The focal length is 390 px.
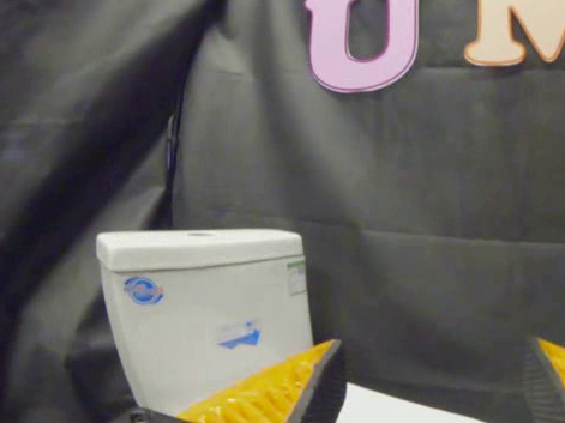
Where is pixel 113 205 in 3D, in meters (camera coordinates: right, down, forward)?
(-0.414, -0.010, 0.877)

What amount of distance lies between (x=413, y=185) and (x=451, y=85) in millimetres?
230

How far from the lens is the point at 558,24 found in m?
0.497

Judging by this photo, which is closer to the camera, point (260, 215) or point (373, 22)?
point (373, 22)

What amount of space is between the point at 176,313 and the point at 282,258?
22.4cm

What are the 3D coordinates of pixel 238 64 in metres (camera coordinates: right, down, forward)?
(-0.137, -0.404, 0.919)

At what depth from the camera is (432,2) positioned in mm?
631

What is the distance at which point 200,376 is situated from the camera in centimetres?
55.9

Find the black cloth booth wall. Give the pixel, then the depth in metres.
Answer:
(508, 227), 0.612 metres

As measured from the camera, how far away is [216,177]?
946mm

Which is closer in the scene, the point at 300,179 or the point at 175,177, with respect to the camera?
the point at 300,179

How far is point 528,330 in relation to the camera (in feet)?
1.973

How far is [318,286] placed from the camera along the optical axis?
83.6 cm

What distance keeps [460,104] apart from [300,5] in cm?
49.3

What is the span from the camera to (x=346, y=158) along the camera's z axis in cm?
78.0

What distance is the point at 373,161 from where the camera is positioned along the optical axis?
2.452ft

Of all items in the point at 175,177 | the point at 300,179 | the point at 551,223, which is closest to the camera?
the point at 551,223

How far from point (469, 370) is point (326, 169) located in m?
0.560
